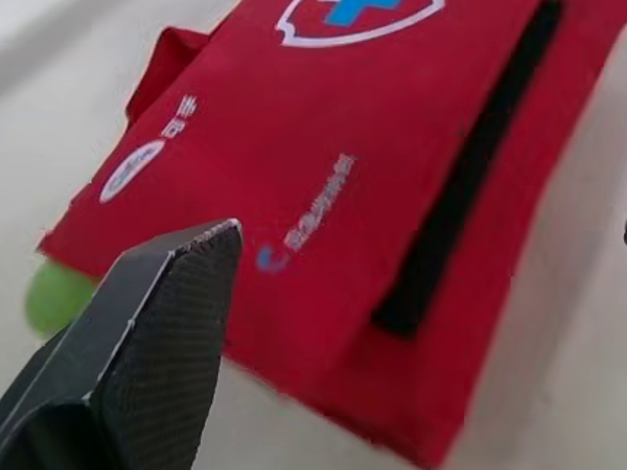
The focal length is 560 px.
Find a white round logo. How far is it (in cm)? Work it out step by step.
Pixel: (143, 154)
Opposite edges: (99, 197), (159, 139)
Span in pixels = √((159 - 99)² + (197 - 139)²) = 83 px
Physical span ≈ 2.9 cm
Distance from the camera = focal length × physical span / span in pixels = 560 × 2.9 / 83 = 19.6 cm
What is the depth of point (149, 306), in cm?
6.6
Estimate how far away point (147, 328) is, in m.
0.065
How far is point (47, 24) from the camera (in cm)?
40.7
